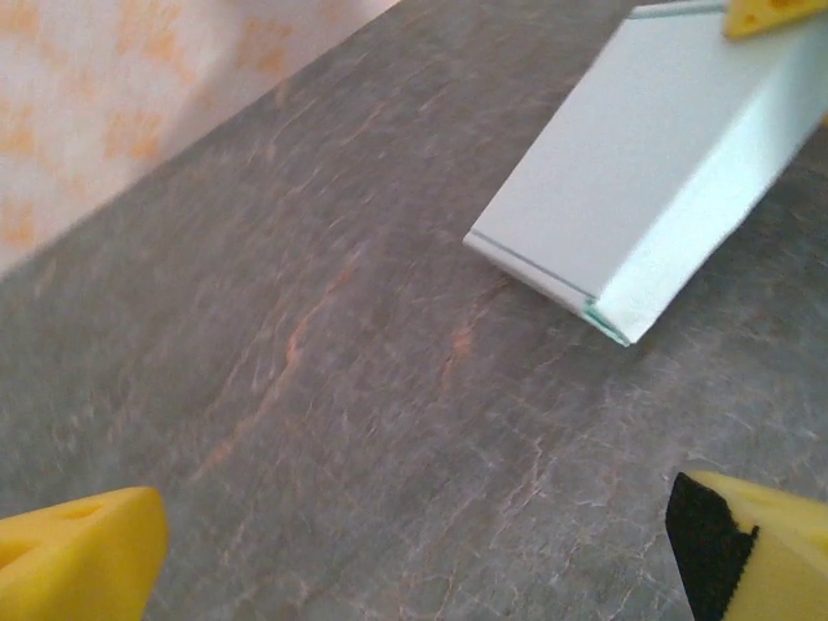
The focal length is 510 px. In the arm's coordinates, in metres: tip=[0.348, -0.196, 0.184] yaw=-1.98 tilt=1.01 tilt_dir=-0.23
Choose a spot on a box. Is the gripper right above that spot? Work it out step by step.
Box: pixel (634, 194)
Where the gripper would land: (522, 568)
Gap right in the image ≈ 0.073 m
Gap up in the image ≈ 0.136 m
Image right, in the arm's axes = (cos(yaw), sin(yaw)) = (cos(-1.98), sin(-1.98)) = (-0.398, -0.917)
Image up, in the arm's axes = (-sin(yaw), cos(yaw)) = (0.917, -0.398)
Move = gap right × image right + gap up × image up = 0.073 × (-0.398, -0.917) + 0.136 × (0.917, -0.398) = (0.096, -0.121) m
Goal = tip + move = (0.348, -0.196) + (0.096, -0.121) = (0.444, -0.317) m
Length of the move = √(0.096² + (-0.121)²) = 0.154 m
Lined up (within 0.02 m)? 0.154 ≥ 0.02, so no
